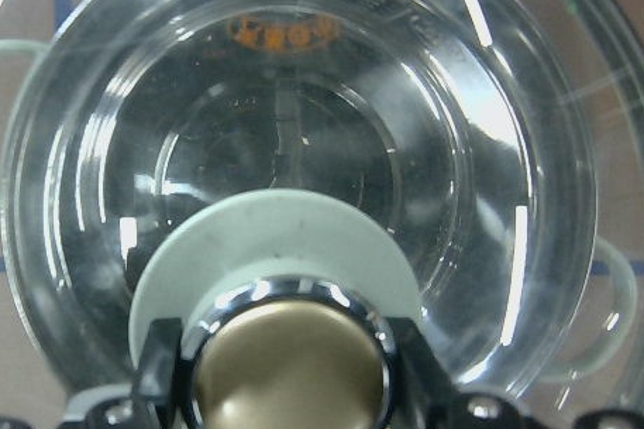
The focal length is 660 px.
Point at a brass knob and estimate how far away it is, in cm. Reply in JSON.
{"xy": [288, 387], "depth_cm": 13.1}
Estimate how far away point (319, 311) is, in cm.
12.9
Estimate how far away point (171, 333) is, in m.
0.14
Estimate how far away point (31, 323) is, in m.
0.21
